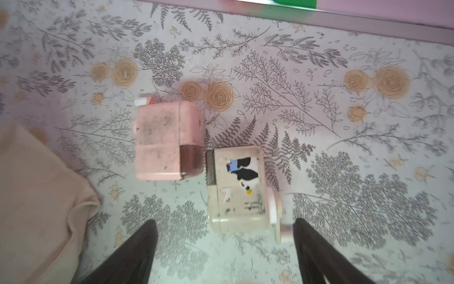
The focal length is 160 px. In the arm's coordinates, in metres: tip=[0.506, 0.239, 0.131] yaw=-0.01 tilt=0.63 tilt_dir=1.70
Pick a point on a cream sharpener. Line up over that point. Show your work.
Cream sharpener: pixel (235, 189)
Where the gripper would land: (231, 205)
Offset right in the image ~ 0.005 m
Offset up in the image ~ 0.013 m
Image right, in the arm's axes = (cos(yaw), sin(yaw)) = (cos(-0.01), sin(-0.01)) = (1.000, -0.010)
Image up, in the arm's axes = (-sin(yaw), cos(yaw)) = (0.010, 1.000)
Move = offset right * image right + offset up * image up = 0.005 * (1.000, -0.010) + 0.013 * (0.010, 1.000) = (0.005, 0.013) m
Target = tip + move = (0.506, 0.239) + (0.005, 0.013) = (0.511, 0.252) m
Length of the move = sqrt(0.005**2 + 0.013**2) = 0.014 m
Lined up to begin with (within 0.02 m)? 0.014 < 0.02, so yes
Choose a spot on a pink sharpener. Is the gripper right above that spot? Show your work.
Pink sharpener: pixel (167, 142)
Where the gripper would land: (231, 205)
Offset right in the image ~ -0.066 m
Offset up in the image ~ 0.056 m
Image right, in the arm's axes = (cos(yaw), sin(yaw)) = (cos(-0.01), sin(-0.01)) = (1.000, -0.010)
Image up, in the arm's axes = (-sin(yaw), cos(yaw)) = (0.010, 1.000)
Move = offset right * image right + offset up * image up = -0.066 * (1.000, -0.010) + 0.056 * (0.010, 1.000) = (-0.065, 0.057) m
Target = tip + move = (0.506, 0.239) + (-0.065, 0.057) = (0.441, 0.296) m
Length of the move = sqrt((-0.065)**2 + 0.057**2) = 0.086 m
Lined up (within 0.02 m)? 0.086 >= 0.02, so no
